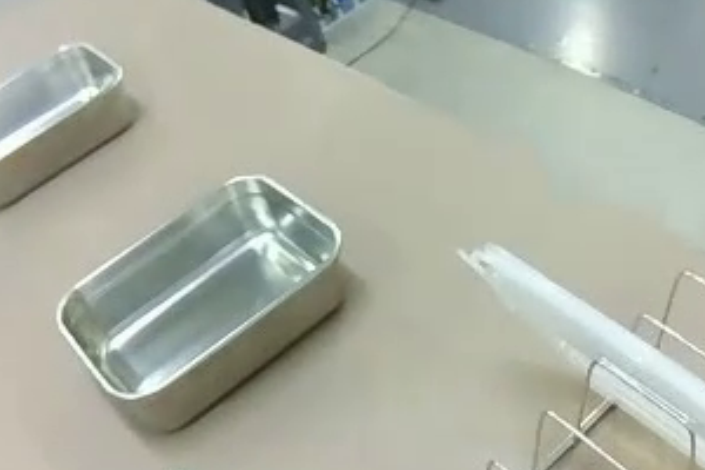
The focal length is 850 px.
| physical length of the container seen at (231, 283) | 19.5 cm |
